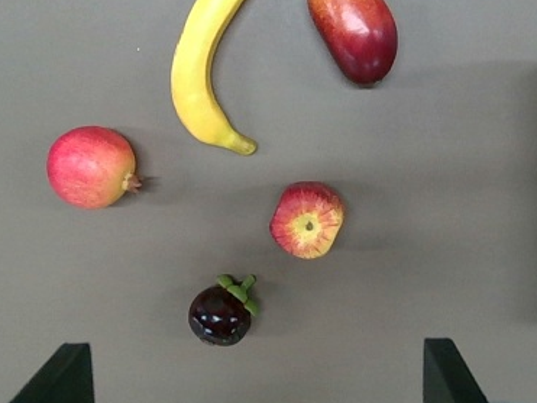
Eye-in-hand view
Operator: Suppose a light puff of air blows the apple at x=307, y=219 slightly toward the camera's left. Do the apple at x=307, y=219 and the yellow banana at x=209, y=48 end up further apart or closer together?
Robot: Closer together
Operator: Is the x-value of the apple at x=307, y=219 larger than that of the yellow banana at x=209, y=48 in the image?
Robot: Yes
